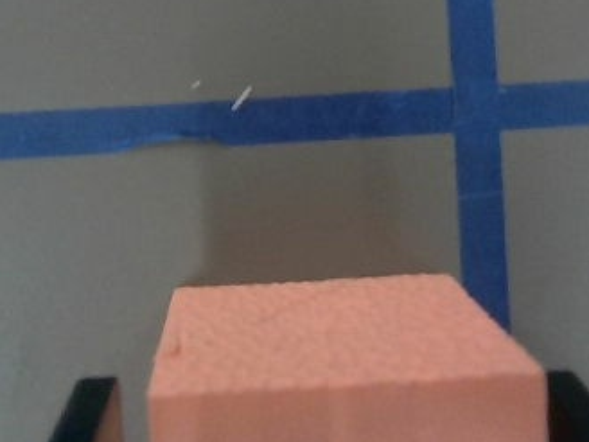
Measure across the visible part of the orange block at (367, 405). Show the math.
Physical size: about 5.7 cm
Edges: (148, 405), (546, 405)
Size in the image = 546 - 148 = 398 px
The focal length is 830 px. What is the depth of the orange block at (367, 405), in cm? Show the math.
Distance from the camera = focal length * physical size / size in the image = 830 * 5.7 / 398 = 11.9 cm
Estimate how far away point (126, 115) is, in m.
0.176
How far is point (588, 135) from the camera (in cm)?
17.9
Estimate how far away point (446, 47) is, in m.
0.177
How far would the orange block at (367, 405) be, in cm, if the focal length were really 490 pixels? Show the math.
Distance from the camera = focal length * physical size / size in the image = 490 * 5.7 / 398 = 7.0 cm
